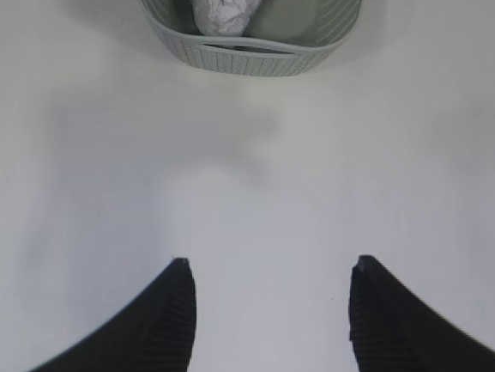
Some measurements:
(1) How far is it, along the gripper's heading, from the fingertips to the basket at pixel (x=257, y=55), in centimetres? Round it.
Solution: 20 centimetres
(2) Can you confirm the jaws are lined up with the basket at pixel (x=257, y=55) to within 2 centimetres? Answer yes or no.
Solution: No
